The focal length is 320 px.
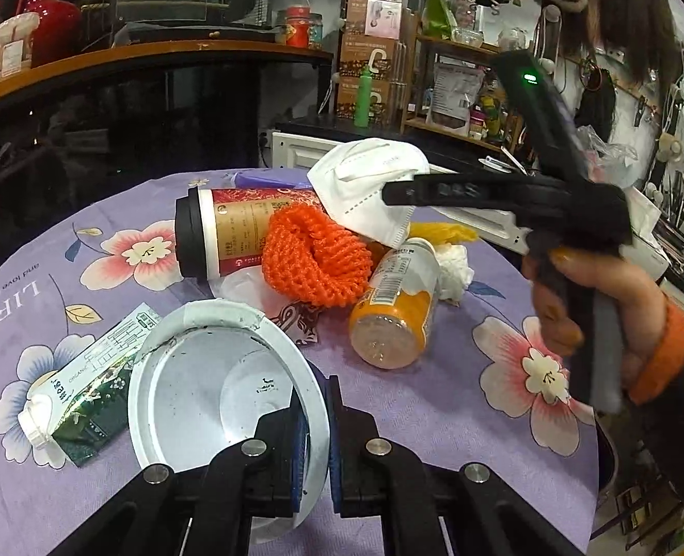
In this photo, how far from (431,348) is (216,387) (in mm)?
196

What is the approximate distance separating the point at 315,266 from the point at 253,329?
133 millimetres

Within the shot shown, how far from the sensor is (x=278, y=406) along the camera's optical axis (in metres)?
0.116

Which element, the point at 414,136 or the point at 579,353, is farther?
the point at 414,136

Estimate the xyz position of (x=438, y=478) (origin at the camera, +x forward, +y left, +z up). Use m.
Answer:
(0.065, -0.025, -0.049)

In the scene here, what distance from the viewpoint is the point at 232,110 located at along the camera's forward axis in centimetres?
126.2

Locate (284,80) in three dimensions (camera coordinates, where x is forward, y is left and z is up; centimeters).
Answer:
(118.8, 23.3, 88.1)

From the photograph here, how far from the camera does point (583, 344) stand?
14.6 cm

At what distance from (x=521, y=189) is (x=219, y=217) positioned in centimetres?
21.2

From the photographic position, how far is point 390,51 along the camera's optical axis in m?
0.833

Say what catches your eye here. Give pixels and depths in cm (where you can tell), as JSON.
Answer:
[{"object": "purple flowered tablecloth", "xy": [444, 423], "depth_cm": 20.4}, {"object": "black lid", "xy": [191, 235], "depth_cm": 22.8}, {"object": "green carton", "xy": [79, 403], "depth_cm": 12.7}, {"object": "orange foam net", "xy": [316, 259]}, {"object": "white plastic cup", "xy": [211, 397], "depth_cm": 11.5}, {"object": "crumpled tissue", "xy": [455, 269], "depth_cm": 32.1}]

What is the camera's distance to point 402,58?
863 millimetres

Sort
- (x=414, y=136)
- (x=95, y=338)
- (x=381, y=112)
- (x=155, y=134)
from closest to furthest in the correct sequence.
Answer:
(x=95, y=338) → (x=414, y=136) → (x=381, y=112) → (x=155, y=134)

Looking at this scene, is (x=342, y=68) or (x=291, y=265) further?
(x=342, y=68)

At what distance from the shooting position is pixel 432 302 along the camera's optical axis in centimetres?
23.7

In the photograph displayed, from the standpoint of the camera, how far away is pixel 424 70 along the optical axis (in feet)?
2.874

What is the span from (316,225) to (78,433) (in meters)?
0.222

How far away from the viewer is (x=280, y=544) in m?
0.126
